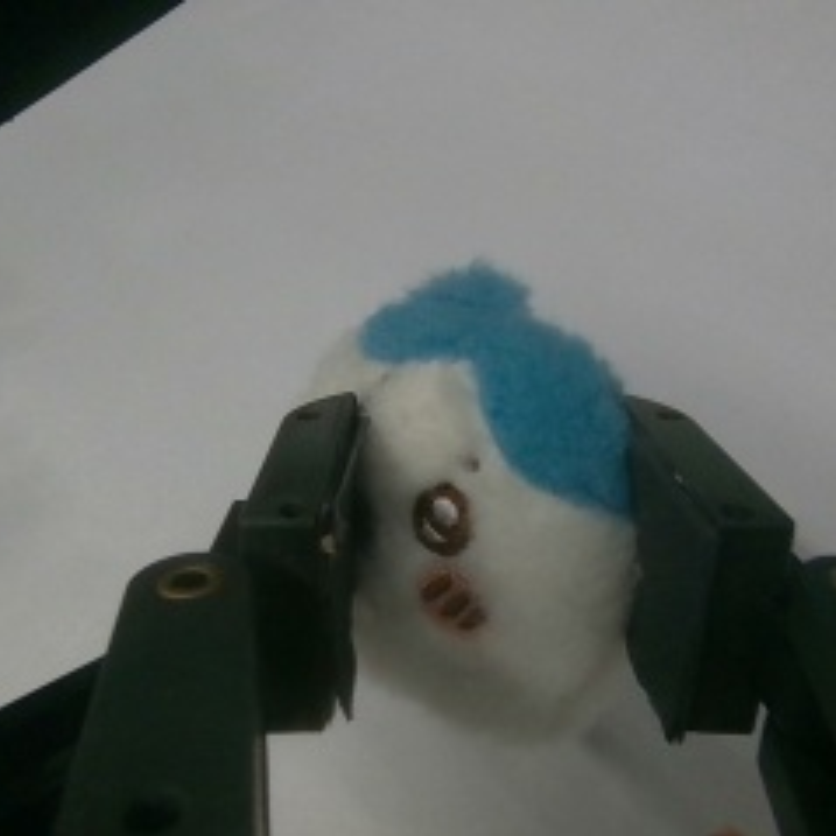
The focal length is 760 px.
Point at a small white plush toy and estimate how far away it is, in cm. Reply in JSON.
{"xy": [494, 554], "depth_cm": 9.2}
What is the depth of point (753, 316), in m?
0.188
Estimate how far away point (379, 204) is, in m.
0.251
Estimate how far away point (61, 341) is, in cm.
25.5
